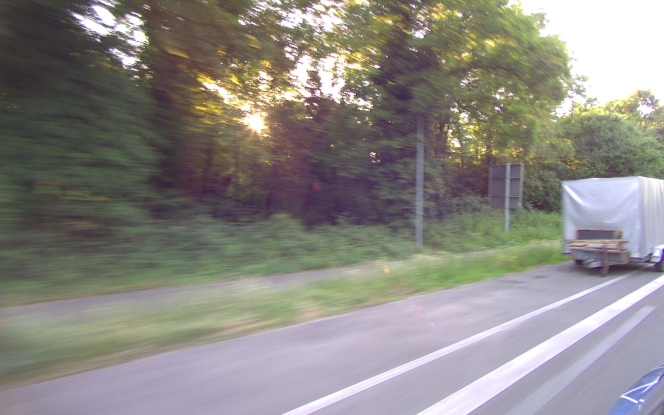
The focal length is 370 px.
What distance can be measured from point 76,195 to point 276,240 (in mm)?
5169

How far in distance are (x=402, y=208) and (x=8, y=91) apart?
41.3 feet

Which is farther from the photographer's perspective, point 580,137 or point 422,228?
point 580,137

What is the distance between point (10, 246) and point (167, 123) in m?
6.78

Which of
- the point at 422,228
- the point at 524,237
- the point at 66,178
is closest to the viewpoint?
the point at 66,178

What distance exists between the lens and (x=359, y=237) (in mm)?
13189

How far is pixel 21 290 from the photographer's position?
6919 millimetres

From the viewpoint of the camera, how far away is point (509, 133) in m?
16.7

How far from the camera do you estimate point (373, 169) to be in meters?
15.5

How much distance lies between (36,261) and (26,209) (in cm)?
128

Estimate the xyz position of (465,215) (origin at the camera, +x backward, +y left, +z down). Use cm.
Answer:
(-1950, -697, 38)

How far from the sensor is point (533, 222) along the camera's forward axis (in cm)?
2375

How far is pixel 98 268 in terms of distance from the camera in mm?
8035

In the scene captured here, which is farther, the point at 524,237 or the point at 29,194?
the point at 524,237

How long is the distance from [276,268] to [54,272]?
4618mm

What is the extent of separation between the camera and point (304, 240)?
38.3 ft

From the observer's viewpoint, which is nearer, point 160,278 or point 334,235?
point 160,278

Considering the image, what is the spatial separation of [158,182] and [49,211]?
6.16 m

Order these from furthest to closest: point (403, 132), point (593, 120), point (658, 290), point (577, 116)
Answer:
point (577, 116) > point (593, 120) > point (403, 132) > point (658, 290)

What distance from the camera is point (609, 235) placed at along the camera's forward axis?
9.64m

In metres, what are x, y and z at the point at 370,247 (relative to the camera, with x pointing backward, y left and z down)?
(-12.26, -1.25, 1.26)

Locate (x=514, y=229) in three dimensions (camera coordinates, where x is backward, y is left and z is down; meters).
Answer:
(-18.70, -9.13, 1.04)

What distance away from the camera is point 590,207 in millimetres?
9973
